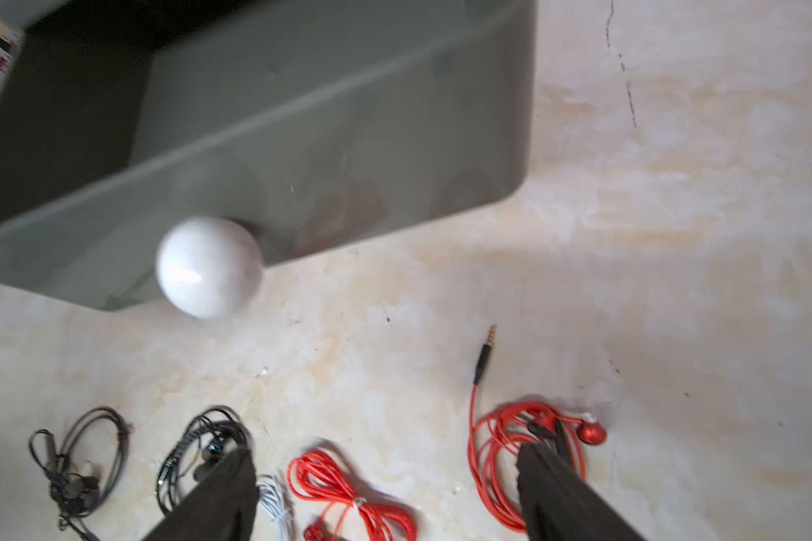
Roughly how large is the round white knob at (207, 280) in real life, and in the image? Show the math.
True span ≈ 2.7 cm
Edges: (204, 317), (214, 218)
Span in pixels = √((214 - 204)² + (317 - 218)²) = 100 px
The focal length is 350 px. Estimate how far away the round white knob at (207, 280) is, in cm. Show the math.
Depth = focal length × true span / span in pixels = 350 × 2.7 / 100 = 9.5 cm
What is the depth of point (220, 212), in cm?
10.1
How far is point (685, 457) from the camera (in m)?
0.188
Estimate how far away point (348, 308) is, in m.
0.289
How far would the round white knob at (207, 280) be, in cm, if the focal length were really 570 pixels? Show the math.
Depth = focal length × true span / span in pixels = 570 × 2.7 / 100 = 15.4 cm
